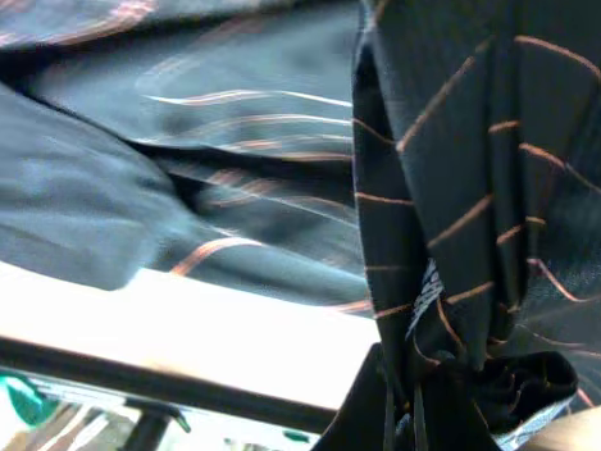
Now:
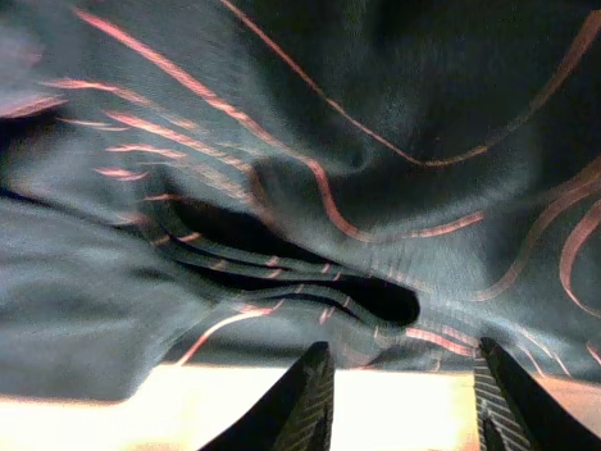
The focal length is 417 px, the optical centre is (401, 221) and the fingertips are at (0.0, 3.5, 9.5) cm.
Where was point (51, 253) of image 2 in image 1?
[75, 154]
